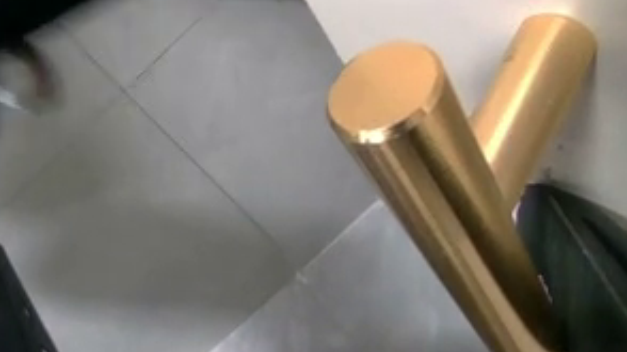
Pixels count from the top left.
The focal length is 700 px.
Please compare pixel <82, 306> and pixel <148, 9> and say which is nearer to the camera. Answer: Pixel <148, 9>.
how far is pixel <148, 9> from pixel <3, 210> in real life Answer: Approximately 24.9cm.
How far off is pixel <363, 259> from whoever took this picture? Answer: Approximately 91.1cm.
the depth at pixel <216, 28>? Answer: Approximately 65.2cm.
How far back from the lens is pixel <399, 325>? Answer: Approximately 84.9cm.
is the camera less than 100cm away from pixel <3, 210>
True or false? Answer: True.
